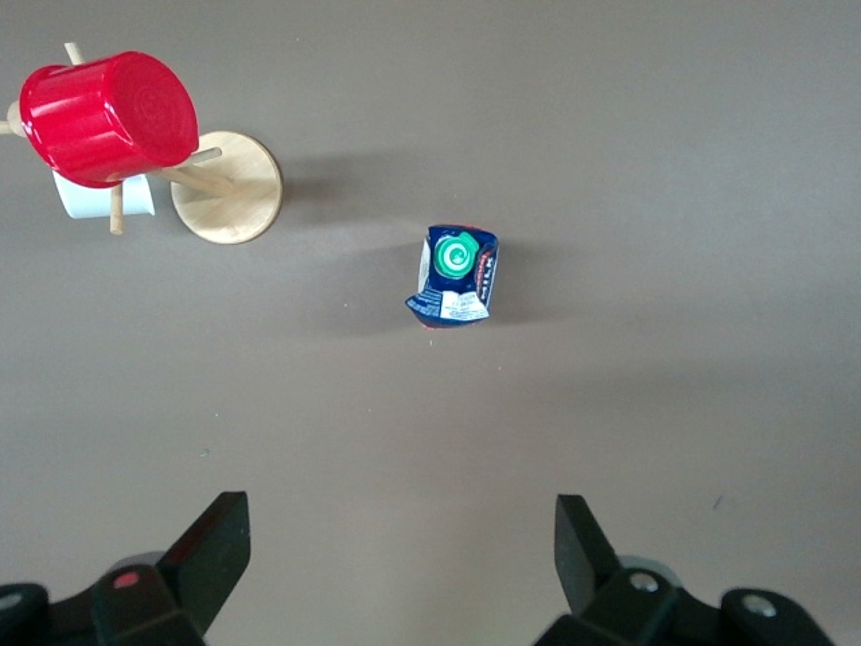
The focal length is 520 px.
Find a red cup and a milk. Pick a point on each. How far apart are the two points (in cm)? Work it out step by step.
Red cup: pixel (108, 115), depth ≈ 28.5 cm
Milk: pixel (456, 276), depth ≈ 40.5 cm
Difference across the image ≈ 21.2 cm
Depth difference = 40.5 - 28.5 = 12.0 cm
Straight-line distance = √(difference across the image² + depth difference²) = √(21.2² + 12.0²) = 24.4 cm
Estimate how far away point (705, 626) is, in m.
0.098
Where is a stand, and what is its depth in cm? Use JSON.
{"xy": [238, 190], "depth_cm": 58.6}
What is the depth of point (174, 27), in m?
0.573
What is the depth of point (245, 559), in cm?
15.2
